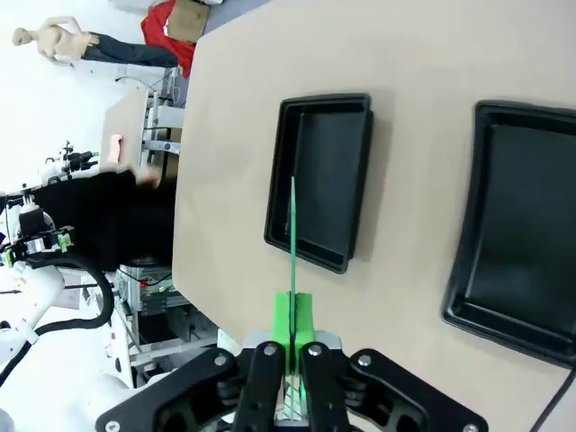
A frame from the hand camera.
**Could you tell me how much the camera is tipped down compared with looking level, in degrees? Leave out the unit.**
43

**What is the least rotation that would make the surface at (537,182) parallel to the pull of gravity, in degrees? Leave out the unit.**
90

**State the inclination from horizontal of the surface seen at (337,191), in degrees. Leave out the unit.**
0

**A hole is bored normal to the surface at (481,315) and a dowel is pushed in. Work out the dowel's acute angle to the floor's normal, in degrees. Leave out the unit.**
76

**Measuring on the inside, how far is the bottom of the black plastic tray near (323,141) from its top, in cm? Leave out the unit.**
3.1

